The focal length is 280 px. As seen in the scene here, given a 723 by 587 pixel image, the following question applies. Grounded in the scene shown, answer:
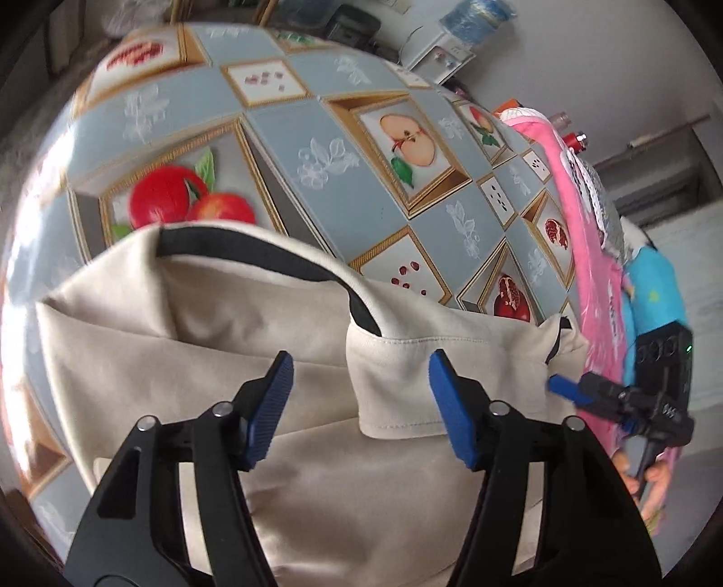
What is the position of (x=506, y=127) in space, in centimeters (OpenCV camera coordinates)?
(27.6, -30.9, 41.6)

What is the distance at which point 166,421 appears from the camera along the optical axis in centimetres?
9.0

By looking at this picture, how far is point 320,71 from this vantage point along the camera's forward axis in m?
0.211

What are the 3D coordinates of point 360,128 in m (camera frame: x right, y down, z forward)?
(-0.002, -0.140, 0.215)

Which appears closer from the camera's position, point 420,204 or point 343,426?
point 343,426

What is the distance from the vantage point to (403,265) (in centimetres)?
20.0

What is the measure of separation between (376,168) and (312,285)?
4.71 inches

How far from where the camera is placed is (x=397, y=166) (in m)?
0.225

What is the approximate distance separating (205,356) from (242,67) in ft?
0.768

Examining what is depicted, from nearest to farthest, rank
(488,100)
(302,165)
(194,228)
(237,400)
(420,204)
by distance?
(237,400)
(194,228)
(302,165)
(420,204)
(488,100)

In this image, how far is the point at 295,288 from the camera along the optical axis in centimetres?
14.6

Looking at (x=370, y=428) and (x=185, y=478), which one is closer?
(x=185, y=478)

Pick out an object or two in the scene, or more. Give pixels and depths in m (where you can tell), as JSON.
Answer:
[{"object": "blue sleeve", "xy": [655, 298]}, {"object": "beige garment", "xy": [235, 343], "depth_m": 0.122}, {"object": "fruit-patterned tablecloth", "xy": [316, 136], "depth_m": 0.190}, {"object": "water dispenser", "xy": [452, 45]}, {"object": "black neck band", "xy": [253, 251]}]

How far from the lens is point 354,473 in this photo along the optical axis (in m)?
0.129

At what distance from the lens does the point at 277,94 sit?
0.591ft

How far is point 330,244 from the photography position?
0.174 m

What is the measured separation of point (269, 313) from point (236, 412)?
0.226 feet

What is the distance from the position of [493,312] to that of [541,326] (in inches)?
3.19
